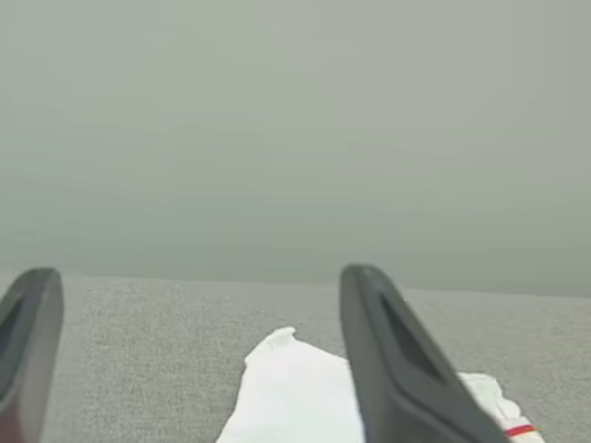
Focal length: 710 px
What's the additional depth of point (528, 53) compared with point (560, 364) (cm)? No need to be exact. Roughly 19 centimeters.
What distance is point (186, 3) from the camera at (cm)? No need to be exact. Roughly 56 centimeters.
Point (158, 376) or point (117, 193): which one is farther away from the camera? It's point (117, 193).
Find out if point (143, 370) is farther than 53 centimeters from the camera no
Depth of point (427, 436) from the viewer (cm)? No need to be exact. 8 centimeters from the camera.
